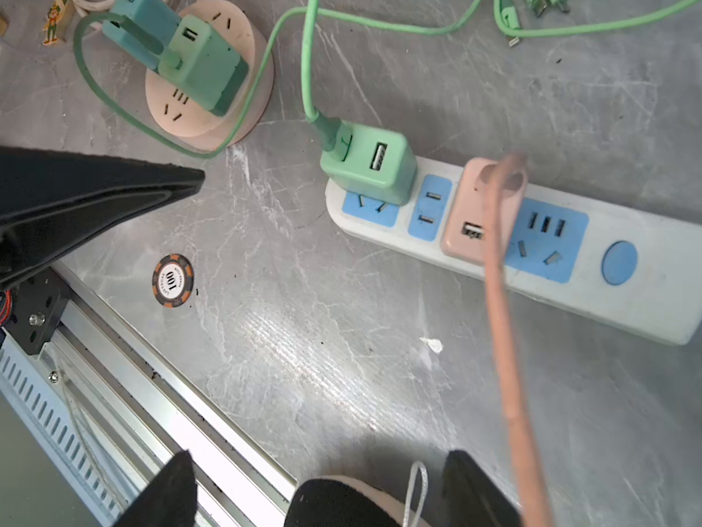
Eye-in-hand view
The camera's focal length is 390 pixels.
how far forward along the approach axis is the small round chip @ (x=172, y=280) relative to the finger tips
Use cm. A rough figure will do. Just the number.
21

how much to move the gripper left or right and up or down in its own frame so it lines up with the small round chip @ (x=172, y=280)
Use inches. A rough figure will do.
left 4; down 3

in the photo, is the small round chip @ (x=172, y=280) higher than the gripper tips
yes

